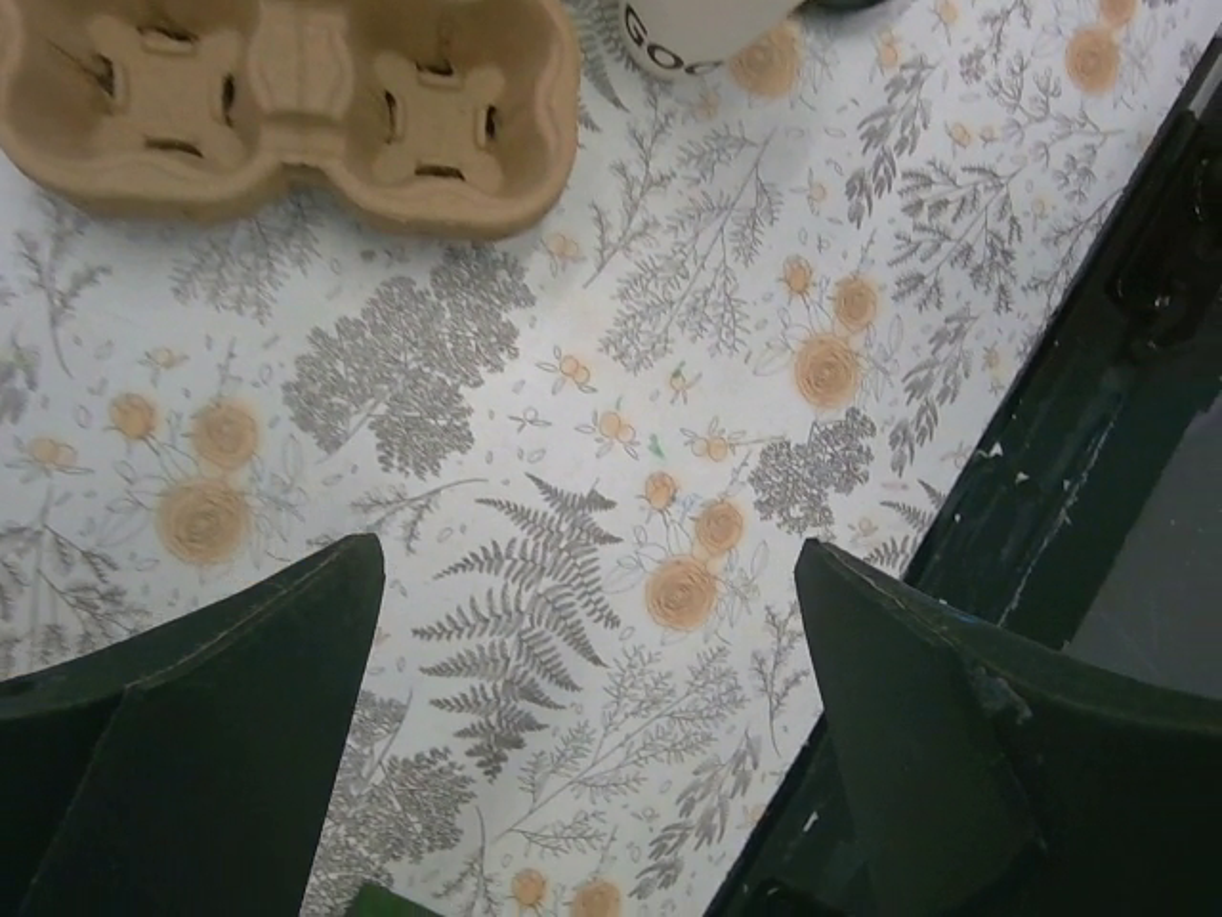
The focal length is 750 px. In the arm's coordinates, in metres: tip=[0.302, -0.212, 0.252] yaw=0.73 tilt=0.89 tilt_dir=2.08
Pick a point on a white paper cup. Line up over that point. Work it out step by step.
White paper cup: pixel (673, 37)
Where the gripper would land: (476, 494)
Offset right in the picture ≈ 0.085 m
Offset up in the picture ≈ 0.214 m
Picture right, in the arm's axes = (cos(yaw), sin(yaw)) = (cos(0.73), sin(0.73)) = (0.745, 0.667)
Picture up, in the arm's axes = (-sin(yaw), cos(yaw)) = (-0.667, 0.745)
Move = offset right × picture right + offset up × picture up = 0.085 × (0.745, 0.667) + 0.214 × (-0.667, 0.745) = (-0.079, 0.216) m
Target = tip + move = (0.302, -0.212) + (-0.079, 0.216) = (0.223, 0.004) m
Distance to move = √((-0.079)² + 0.216²) = 0.230 m
Lined up before moving (within 0.02 m)? 0.230 ≥ 0.02, so no
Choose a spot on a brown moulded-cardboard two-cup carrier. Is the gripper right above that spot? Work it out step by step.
Brown moulded-cardboard two-cup carrier: pixel (430, 109)
Where the gripper would land: (476, 494)
Offset right in the picture ≈ -0.024 m
Offset up in the picture ≈ 0.173 m
Picture right, in the arm's axes = (cos(yaw), sin(yaw)) = (cos(0.73), sin(0.73)) = (0.745, 0.667)
Picture up, in the arm's axes = (-sin(yaw), cos(yaw)) = (-0.667, 0.745)
Move = offset right × picture right + offset up × picture up = -0.024 × (0.745, 0.667) + 0.173 × (-0.667, 0.745) = (-0.133, 0.113) m
Target = tip + move = (0.302, -0.212) + (-0.133, 0.113) = (0.169, -0.099) m
Distance to move = √((-0.133)² + 0.113²) = 0.175 m
Lined up (within 0.02 m)? 0.175 ≥ 0.02, so no
